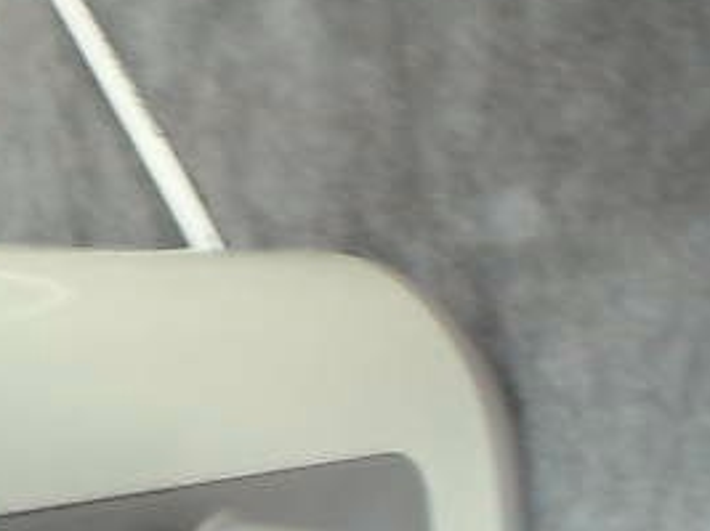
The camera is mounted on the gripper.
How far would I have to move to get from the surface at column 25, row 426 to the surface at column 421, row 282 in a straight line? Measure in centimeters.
11.8 centimeters
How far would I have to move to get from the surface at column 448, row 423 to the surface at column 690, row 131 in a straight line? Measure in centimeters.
6.3 centimeters
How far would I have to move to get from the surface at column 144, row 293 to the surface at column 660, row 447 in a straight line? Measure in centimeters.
9.5 centimeters
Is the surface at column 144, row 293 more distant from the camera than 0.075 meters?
yes
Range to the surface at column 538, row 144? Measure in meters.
0.225 meters
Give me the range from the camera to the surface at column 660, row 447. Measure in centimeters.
20.8 centimeters
